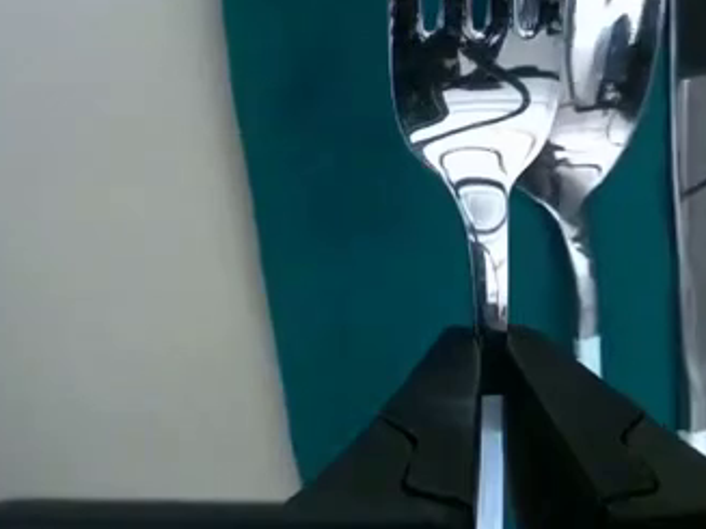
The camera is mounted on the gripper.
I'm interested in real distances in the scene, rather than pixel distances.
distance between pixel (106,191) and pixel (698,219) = 131 millimeters
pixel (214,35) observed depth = 124 millimeters
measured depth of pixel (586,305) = 150 millimeters
